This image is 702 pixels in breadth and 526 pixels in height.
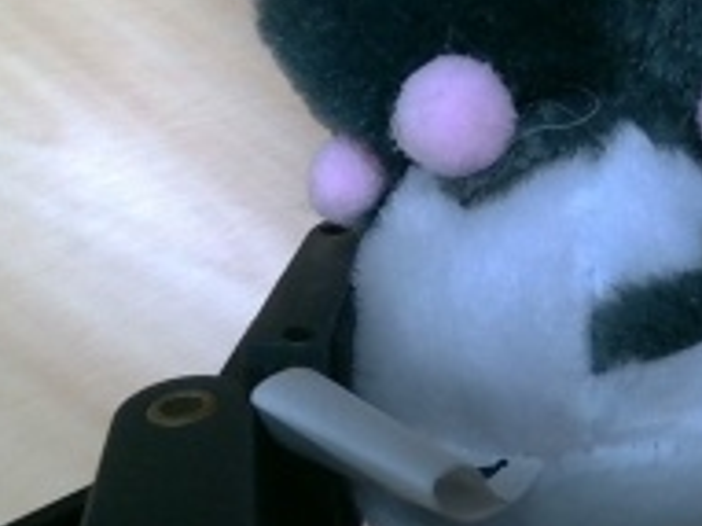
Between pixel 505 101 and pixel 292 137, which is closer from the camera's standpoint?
pixel 505 101

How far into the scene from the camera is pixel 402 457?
7.0 cm

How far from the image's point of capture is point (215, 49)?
15.7 centimetres

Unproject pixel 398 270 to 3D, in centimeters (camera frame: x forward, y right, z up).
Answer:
(8.3, 0.5, -0.1)

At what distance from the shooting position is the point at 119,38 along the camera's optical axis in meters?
0.162

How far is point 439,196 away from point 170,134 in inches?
3.66

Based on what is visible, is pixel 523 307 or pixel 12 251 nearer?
pixel 523 307

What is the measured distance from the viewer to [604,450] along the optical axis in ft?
0.230

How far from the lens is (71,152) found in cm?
16.7

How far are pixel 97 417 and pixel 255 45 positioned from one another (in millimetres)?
79

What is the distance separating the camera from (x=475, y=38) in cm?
7.2

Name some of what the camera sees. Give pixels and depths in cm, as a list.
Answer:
- grey tag [387,446]: 7.1 cm

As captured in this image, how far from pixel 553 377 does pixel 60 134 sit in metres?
0.127

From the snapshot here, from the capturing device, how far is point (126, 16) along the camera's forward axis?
16.2 centimetres

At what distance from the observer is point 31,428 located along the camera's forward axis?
173 mm

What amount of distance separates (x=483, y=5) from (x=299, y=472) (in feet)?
0.154

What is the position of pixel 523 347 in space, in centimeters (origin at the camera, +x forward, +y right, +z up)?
(7.2, 1.6, -0.8)
